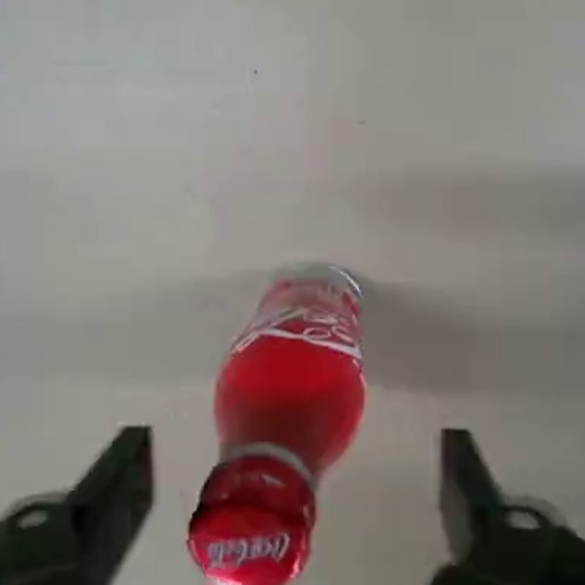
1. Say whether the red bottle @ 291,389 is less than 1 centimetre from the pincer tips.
nope
